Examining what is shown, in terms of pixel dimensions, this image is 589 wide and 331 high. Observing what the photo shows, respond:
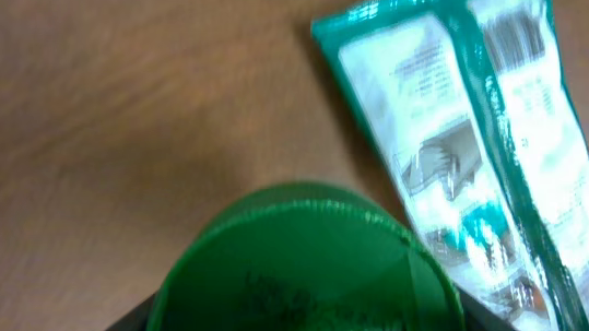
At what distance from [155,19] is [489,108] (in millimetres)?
192

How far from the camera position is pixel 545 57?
8.02 inches

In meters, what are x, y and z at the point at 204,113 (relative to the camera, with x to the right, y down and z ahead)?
(-0.049, -0.029, 0.200)

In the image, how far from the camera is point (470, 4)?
196 millimetres

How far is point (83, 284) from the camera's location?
19.4 centimetres

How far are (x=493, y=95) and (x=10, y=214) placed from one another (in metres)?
0.270

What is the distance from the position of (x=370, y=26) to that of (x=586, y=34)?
0.503 ft

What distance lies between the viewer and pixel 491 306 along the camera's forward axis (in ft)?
0.641

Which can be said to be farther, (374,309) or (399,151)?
(399,151)

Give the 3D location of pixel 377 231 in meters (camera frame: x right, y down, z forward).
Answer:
(0.017, 0.014, 0.072)

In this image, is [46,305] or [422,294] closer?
[422,294]

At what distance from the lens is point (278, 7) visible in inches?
8.01

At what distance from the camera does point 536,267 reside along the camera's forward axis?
20.0 centimetres

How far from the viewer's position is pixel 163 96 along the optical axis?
198mm

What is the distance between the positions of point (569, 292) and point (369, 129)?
6.32 inches

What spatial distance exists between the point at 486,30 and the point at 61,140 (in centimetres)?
24.0

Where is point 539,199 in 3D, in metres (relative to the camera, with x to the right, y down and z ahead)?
(0.148, 0.020, 0.205)

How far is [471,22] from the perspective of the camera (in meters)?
0.196

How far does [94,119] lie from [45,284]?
3.63 inches

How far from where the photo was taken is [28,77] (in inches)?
7.50
